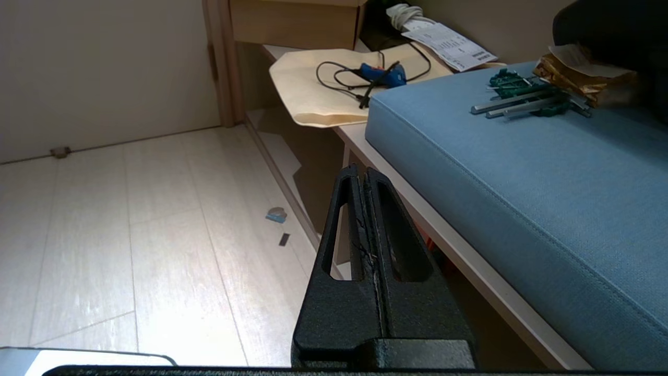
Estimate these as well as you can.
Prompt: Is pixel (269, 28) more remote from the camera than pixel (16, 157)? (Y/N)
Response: N.

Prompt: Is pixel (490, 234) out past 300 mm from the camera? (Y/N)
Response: Y.

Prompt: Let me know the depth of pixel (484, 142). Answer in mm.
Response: 428 mm.

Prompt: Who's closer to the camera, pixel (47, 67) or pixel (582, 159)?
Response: Pixel (582, 159).

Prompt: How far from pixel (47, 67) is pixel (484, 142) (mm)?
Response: 1241 mm.

